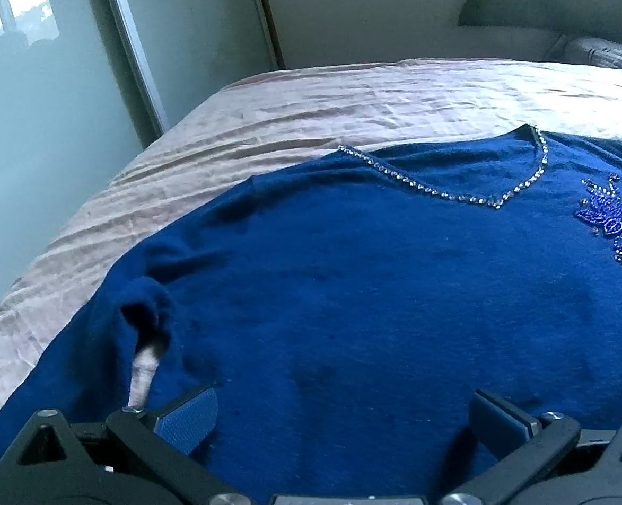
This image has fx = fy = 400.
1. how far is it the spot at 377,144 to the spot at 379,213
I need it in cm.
12 centimeters
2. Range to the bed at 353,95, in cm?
51 centimeters
